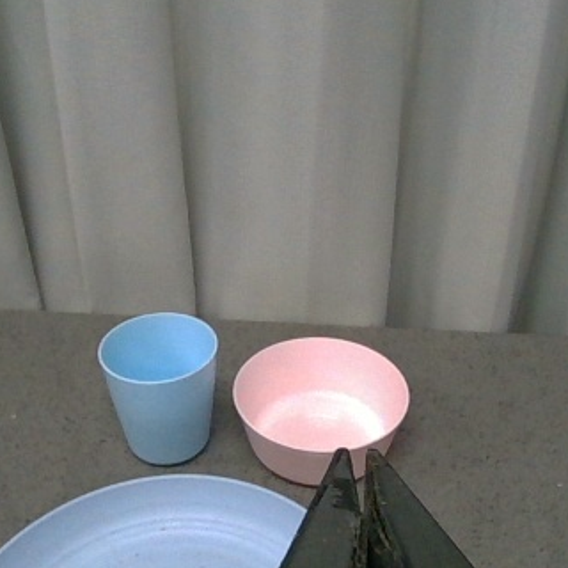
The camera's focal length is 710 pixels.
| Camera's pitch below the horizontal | 31° |
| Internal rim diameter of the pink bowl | 11.3cm |
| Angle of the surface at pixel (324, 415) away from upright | 84° |
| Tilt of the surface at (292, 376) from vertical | 18° |
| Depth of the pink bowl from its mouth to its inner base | 4.3cm |
